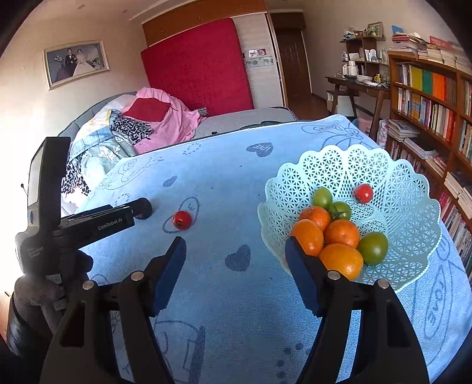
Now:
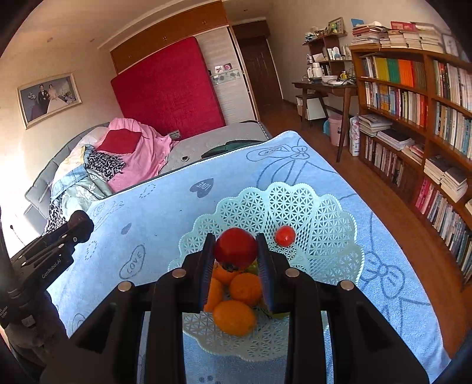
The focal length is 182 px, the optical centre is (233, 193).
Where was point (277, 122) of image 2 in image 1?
[304, 114]
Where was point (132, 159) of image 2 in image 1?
[160, 127]
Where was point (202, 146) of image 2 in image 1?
[232, 124]
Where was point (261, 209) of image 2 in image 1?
[339, 168]
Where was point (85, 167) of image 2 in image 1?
[111, 129]
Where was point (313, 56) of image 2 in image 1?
[349, 55]
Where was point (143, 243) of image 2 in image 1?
[195, 196]
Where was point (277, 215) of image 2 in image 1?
[354, 175]
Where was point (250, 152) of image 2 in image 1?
[304, 126]
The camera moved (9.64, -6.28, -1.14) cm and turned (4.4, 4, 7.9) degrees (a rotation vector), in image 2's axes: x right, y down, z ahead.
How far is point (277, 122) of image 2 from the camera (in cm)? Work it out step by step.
Same point in image 1: (304, 114)
Lens distortion: too large to triangulate
Depth by eye ≈ 314.1 cm
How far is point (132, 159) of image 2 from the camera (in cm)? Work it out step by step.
Same point in image 1: (160, 127)
Lens distortion: too large to triangulate
Depth by eye ≈ 141.2 cm
